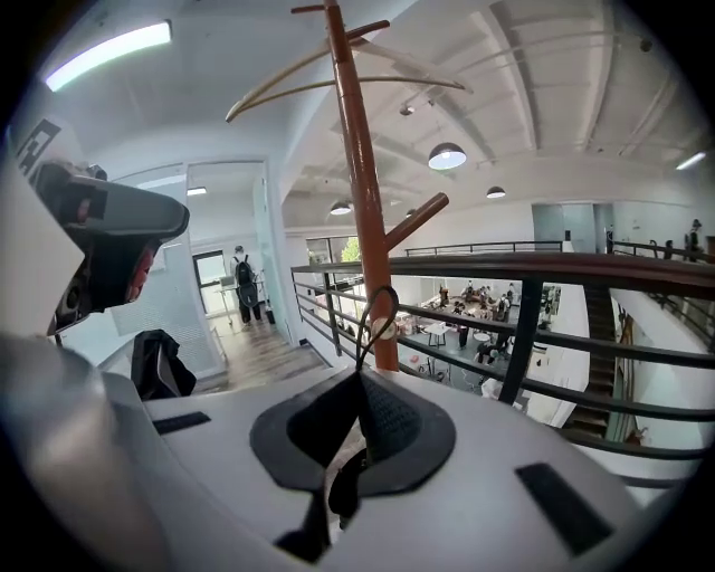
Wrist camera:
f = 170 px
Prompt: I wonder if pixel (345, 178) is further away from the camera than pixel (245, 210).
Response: yes

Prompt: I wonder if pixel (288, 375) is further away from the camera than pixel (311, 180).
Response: no

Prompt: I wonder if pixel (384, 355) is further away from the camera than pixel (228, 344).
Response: no

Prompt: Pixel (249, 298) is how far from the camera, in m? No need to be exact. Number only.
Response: 3.2

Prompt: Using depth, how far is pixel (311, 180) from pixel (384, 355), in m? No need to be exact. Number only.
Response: 5.1

